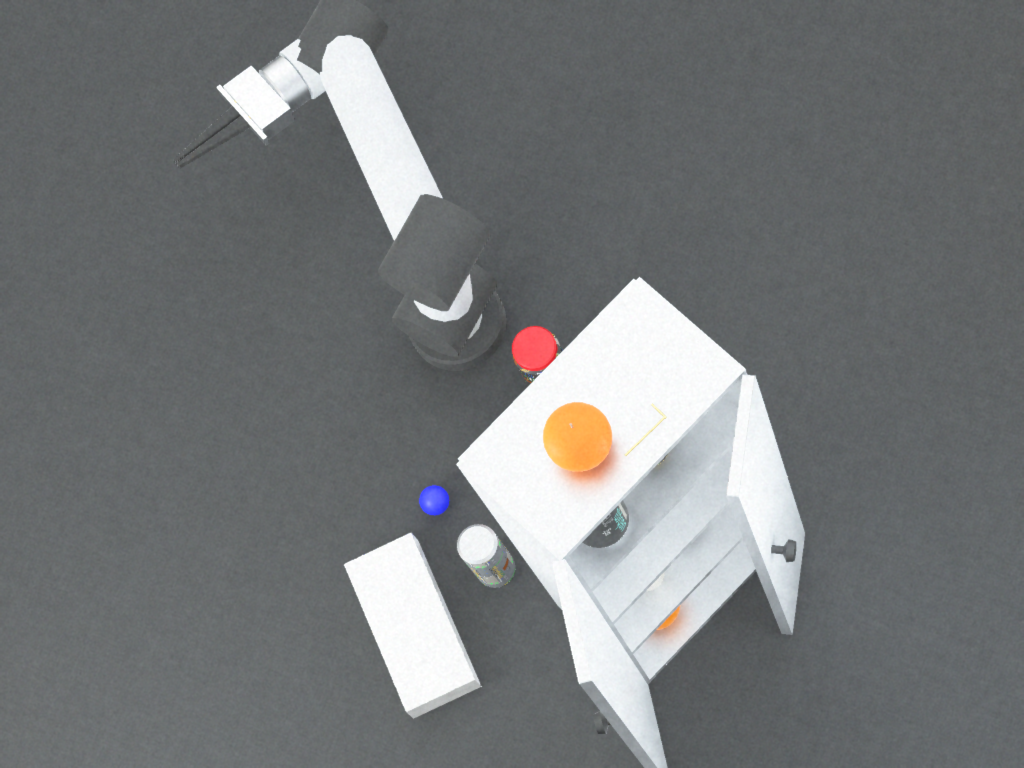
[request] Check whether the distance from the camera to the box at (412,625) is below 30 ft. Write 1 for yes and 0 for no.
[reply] 1
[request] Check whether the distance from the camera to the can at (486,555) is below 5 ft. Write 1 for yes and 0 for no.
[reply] 0
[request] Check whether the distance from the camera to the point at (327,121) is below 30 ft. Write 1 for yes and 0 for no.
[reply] 1
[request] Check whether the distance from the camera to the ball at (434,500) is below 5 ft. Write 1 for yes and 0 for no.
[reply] 0
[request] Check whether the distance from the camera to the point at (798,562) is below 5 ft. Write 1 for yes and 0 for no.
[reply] 0
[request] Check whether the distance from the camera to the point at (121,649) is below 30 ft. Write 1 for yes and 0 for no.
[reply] 1
